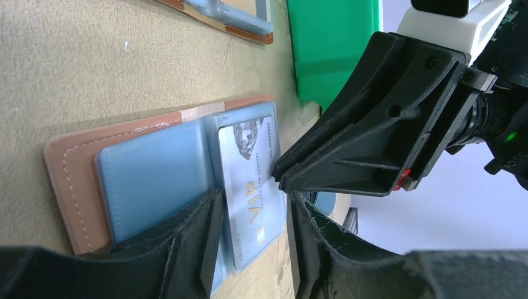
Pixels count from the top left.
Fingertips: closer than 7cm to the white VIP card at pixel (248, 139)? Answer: yes
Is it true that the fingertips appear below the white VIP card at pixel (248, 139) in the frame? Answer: yes
